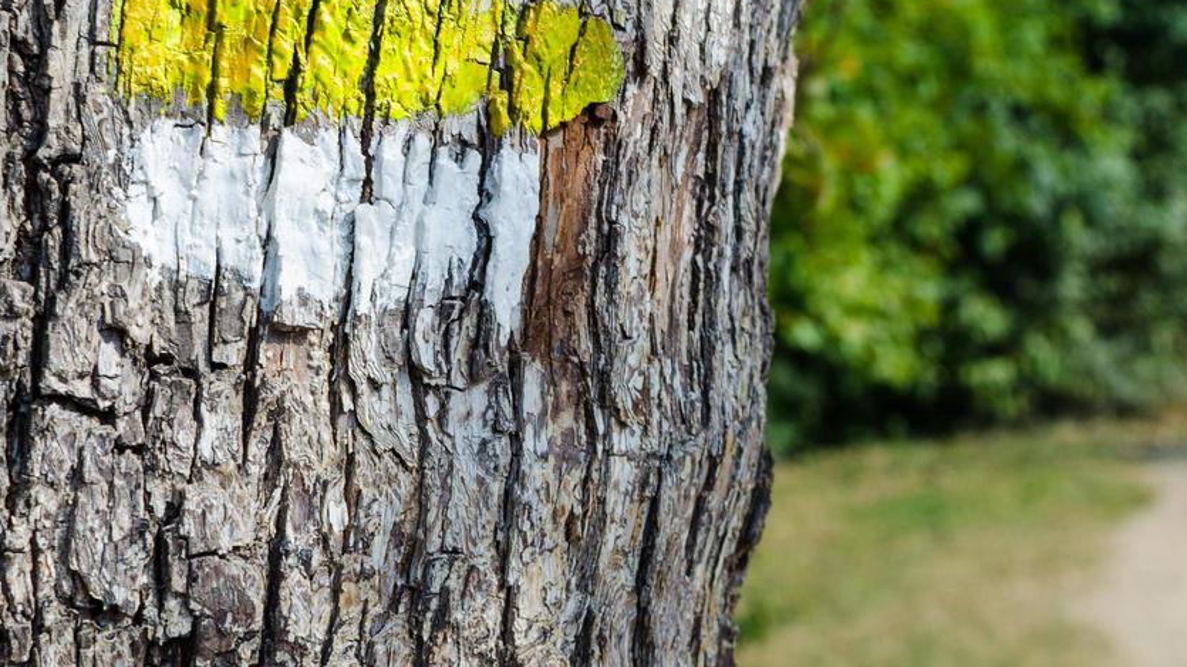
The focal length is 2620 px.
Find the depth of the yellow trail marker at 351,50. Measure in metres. 0.520 m.
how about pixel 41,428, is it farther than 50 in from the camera No.
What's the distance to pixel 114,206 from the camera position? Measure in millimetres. 504 mm.
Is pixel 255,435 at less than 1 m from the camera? Yes.
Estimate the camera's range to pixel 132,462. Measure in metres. 0.507 m.
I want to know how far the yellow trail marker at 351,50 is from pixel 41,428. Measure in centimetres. 9.4 cm.
